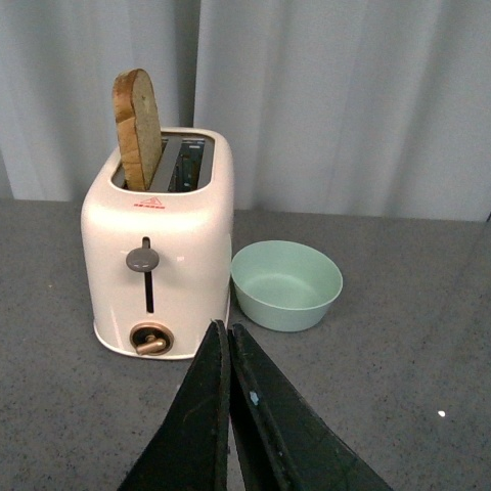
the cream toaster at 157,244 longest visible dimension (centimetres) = 17.1
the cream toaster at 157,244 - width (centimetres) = 11.9
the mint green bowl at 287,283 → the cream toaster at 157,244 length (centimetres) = 24.6
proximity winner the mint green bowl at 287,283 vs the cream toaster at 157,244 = cream toaster
